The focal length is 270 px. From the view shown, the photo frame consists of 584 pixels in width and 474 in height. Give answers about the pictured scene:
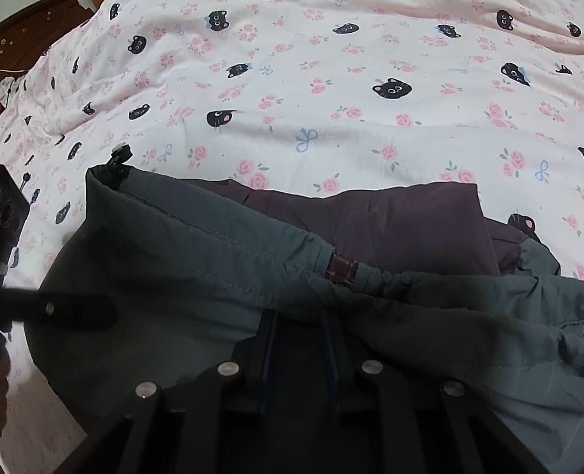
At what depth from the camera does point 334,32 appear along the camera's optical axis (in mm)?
240

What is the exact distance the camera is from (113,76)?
0.290 metres

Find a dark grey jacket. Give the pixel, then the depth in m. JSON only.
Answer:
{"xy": [226, 259], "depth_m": 0.126}

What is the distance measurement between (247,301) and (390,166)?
0.358 ft

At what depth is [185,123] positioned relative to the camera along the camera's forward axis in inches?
8.80

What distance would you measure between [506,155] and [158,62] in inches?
15.65

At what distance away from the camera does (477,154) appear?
0.135 meters

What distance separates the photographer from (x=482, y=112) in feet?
0.485

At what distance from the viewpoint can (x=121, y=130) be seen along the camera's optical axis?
263mm

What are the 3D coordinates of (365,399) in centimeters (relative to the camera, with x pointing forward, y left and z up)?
(6.8, -2.2, -4.8)

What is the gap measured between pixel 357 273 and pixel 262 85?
191 mm

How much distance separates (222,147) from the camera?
7.57 inches

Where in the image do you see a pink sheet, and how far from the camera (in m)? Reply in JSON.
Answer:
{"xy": [350, 60], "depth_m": 0.206}

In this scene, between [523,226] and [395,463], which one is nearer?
[395,463]

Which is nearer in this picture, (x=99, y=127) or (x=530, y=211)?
(x=530, y=211)

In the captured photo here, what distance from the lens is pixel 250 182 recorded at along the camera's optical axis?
170mm

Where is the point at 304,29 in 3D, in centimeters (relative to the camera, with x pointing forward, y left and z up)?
(25.2, -1.2, 24.5)

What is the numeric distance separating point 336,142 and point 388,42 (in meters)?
0.159
